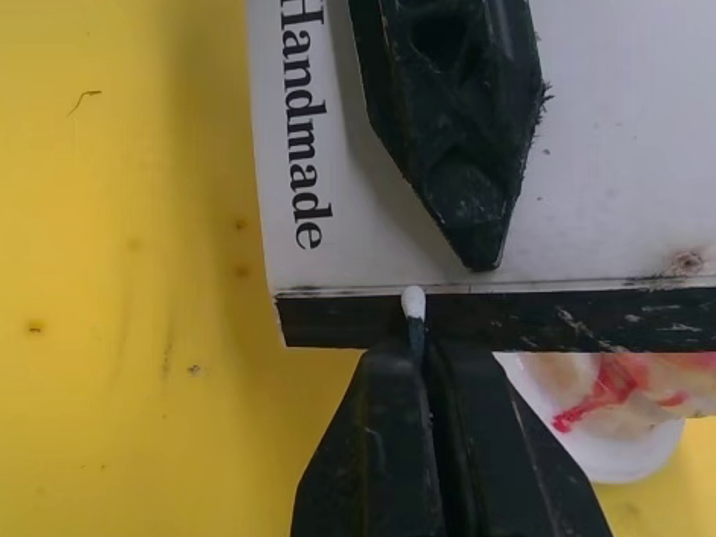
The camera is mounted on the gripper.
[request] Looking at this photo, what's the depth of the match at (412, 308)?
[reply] 4.0 in.
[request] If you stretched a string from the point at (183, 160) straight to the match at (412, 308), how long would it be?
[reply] 4.0 in.
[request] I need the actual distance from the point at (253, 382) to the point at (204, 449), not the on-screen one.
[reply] 0.8 in.
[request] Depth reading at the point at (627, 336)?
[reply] 3.9 in.
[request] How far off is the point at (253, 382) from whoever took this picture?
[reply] 6.1 in.
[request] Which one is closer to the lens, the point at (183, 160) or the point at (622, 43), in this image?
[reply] The point at (622, 43).
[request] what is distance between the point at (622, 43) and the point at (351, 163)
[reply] 1.9 in.
